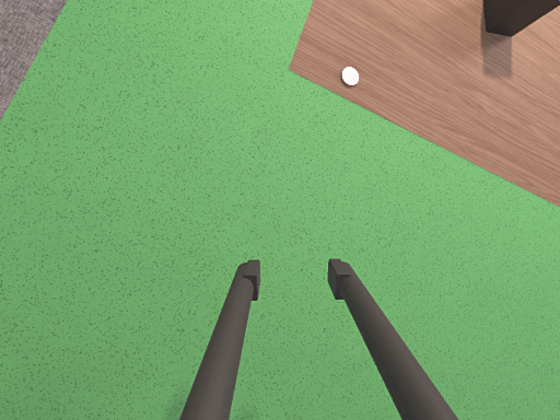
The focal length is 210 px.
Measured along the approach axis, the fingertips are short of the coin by 13.0 centimeters.
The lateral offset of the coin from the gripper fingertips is 6.9 centimeters to the right.
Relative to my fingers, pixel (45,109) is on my left.
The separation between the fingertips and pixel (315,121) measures 15.8 centimeters.
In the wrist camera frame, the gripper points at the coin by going up.
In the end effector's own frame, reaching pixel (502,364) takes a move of 26.6 centimeters to the right, 17.5 centimeters down and 8.1 centimeters forward.
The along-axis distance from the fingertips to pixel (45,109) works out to 6.0 centimeters.
